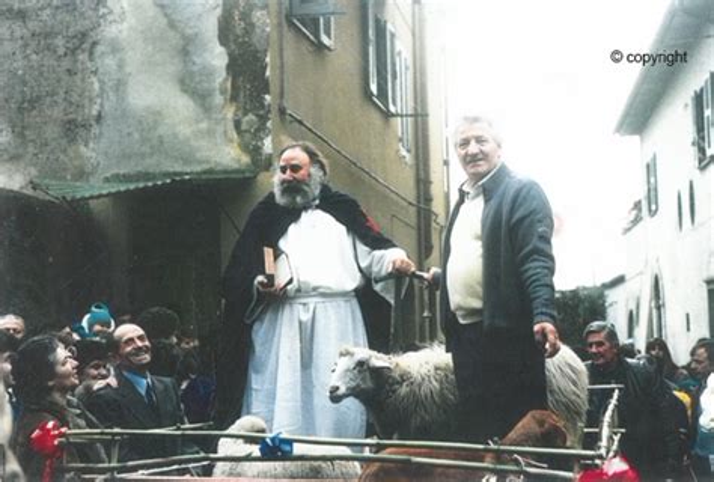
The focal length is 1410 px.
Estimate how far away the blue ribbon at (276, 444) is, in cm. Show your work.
Endpoints: (259, 446), (293, 446)
Real size ~ 6.0 cm
Size in the image = 293 - 259 = 34 px
Distance = focal length * real size / size in the image = 1410 * 6.0 / 34 = 248.8 cm
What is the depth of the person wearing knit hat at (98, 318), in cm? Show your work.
Endpoints: (78, 324), (115, 324)
Real size ~ 15.3 cm
Size in the image = 115 - 78 = 37 px
Distance = focal length * real size / size in the image = 1410 * 15.3 / 37 = 583.1 cm
